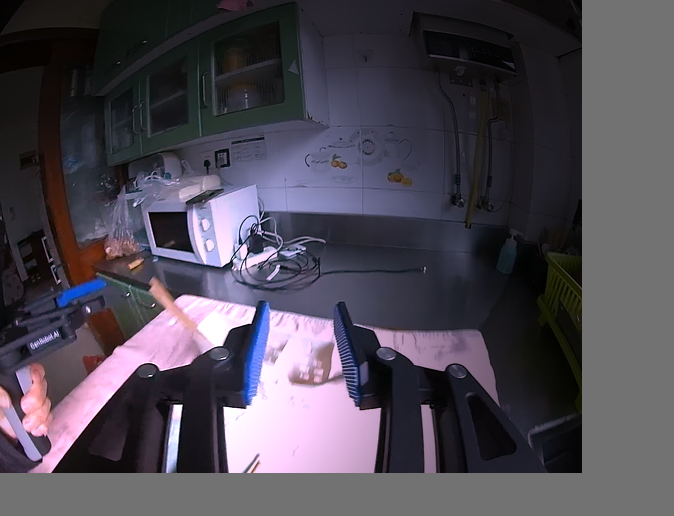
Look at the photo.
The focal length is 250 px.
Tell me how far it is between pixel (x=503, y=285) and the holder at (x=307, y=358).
Estimated: 72.5 centimeters.
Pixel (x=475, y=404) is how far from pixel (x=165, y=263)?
My estimate is 106.7 centimeters.
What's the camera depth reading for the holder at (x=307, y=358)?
It's roughly 30.2 centimeters from the lens.
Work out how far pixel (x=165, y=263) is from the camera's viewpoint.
I'd say 93.5 centimeters.
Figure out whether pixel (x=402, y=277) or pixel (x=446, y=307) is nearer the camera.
Pixel (x=446, y=307), it seems.
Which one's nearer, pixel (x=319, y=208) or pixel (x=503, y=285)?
Pixel (x=503, y=285), by the look of it.
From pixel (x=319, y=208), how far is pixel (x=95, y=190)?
Just about 124.2 centimeters.
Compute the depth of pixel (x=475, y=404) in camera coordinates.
Its depth is about 4.5 centimeters.
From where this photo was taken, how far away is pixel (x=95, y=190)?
Pixel (x=95, y=190) sits about 104.9 centimeters away.
